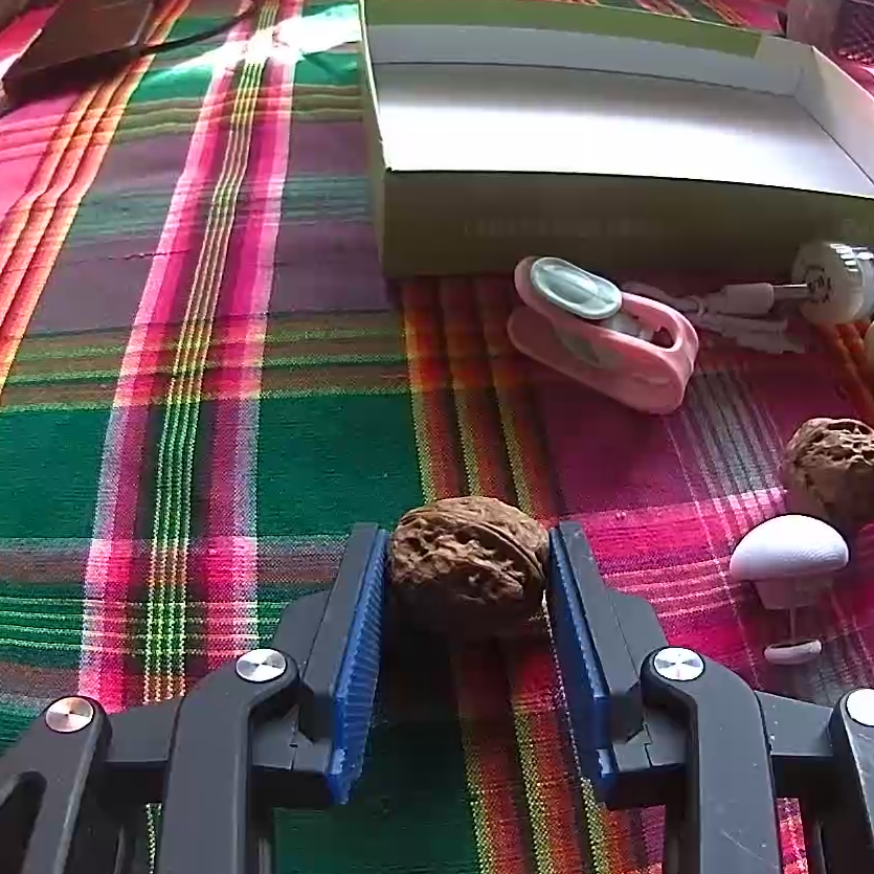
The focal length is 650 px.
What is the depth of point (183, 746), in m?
0.06
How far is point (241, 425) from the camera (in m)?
0.14
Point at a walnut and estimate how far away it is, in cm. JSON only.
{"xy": [467, 561], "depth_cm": 10.7}
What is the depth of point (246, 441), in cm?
14.2
